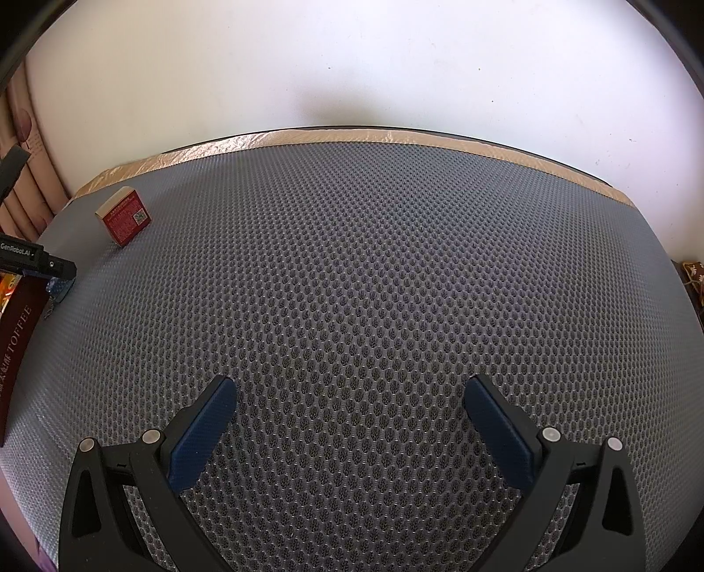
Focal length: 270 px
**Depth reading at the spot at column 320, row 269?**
6.6 inches from the camera.

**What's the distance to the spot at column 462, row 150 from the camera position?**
Roughly 10.8 inches.

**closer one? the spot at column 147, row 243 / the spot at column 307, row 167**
I'd say the spot at column 147, row 243.

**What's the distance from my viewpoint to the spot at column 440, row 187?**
8.5 inches.

